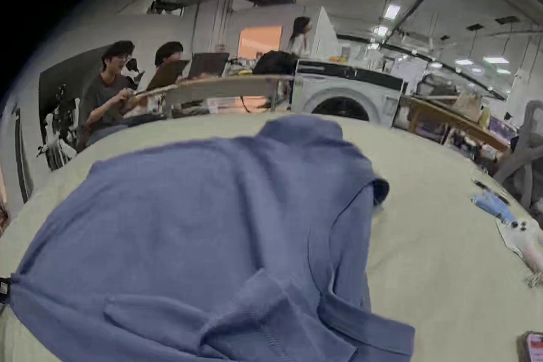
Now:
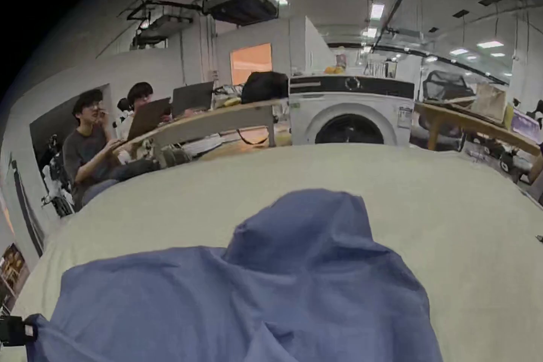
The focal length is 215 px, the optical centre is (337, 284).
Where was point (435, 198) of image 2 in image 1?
[394, 147]
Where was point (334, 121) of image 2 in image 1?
[328, 101]
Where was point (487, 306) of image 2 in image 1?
[414, 184]
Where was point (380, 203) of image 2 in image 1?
[353, 141]
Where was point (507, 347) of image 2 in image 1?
[427, 199]
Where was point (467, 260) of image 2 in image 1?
[405, 168]
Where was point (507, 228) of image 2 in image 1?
[447, 170]
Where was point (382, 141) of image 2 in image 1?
[367, 121]
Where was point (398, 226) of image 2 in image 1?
[362, 149]
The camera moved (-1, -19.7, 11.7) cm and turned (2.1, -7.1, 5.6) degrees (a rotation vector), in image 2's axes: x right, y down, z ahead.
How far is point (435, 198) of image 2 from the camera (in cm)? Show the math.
Same point in image 1: (394, 147)
Lens distortion: too large to triangulate
Depth ≈ 35.8 cm
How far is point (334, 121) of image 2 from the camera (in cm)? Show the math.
Same point in image 1: (328, 101)
Lens distortion: too large to triangulate
Depth ≈ 83.7 cm
